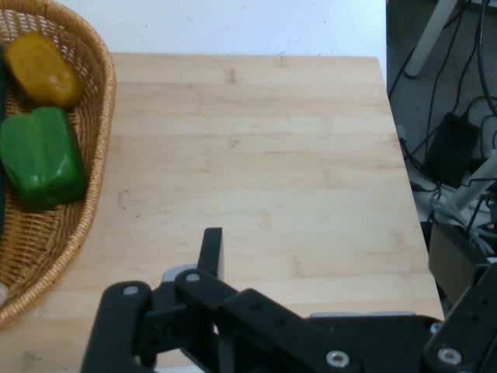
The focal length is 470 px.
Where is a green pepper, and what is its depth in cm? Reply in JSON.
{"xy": [40, 158], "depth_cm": 41.0}
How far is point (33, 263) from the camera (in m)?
0.425
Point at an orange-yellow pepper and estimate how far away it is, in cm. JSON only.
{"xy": [42, 69], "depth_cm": 47.1}
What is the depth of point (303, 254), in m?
0.462
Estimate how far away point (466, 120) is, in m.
1.356
